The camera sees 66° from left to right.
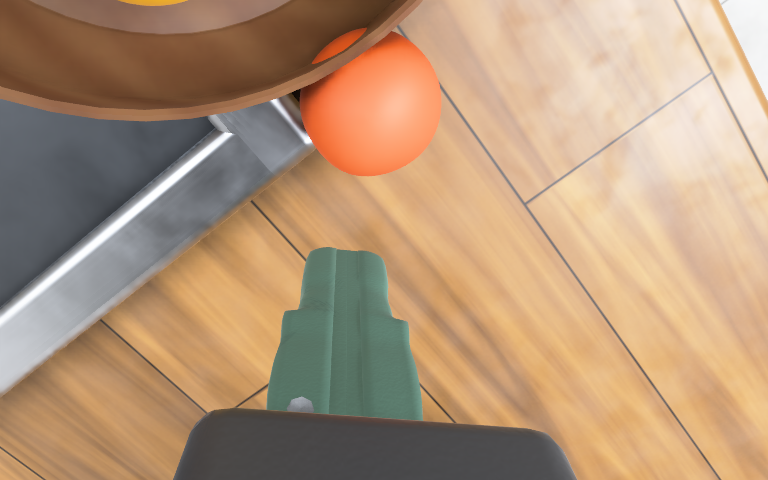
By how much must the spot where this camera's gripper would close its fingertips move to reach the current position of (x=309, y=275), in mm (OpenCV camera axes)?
(-7, -1, -21)

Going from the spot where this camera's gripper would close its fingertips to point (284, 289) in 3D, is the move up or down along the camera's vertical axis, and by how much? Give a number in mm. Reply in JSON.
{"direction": "down", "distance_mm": 24}

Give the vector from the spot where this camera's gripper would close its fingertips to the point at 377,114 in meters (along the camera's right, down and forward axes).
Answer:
(0.008, -0.067, 0.099)

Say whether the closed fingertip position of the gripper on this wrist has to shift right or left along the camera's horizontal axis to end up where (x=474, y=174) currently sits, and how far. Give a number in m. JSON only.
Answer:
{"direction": "right", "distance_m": 0.070}

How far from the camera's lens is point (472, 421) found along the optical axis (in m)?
0.46

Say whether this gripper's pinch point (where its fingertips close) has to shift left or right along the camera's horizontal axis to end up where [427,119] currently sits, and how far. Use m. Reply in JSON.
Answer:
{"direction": "right", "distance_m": 0.032}

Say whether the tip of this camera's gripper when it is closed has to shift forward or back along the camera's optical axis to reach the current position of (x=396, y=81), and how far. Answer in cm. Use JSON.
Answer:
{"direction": "forward", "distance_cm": 9.8}

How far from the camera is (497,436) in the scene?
0.161ft

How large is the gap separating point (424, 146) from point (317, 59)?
0.219 feet

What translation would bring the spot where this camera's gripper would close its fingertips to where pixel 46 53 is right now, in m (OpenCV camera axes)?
(-0.152, -0.101, 0.118)

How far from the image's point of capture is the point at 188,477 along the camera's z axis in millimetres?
41

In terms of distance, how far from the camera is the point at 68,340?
0.39m

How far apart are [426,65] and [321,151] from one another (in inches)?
2.59

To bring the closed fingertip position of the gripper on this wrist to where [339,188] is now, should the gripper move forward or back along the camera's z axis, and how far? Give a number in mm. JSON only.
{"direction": "forward", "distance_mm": 216}

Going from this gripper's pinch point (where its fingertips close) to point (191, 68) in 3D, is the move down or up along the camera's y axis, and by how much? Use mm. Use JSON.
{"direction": "up", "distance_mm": 98}

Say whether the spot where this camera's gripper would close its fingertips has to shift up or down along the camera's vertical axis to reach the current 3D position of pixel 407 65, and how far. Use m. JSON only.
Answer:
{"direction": "up", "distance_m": 0.090}

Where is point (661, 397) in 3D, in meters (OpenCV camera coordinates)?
(0.218, 0.124, 0.464)

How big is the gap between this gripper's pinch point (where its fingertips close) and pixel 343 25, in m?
0.18

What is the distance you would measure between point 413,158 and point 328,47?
6.8 centimetres

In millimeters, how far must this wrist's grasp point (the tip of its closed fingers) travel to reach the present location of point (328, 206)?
224
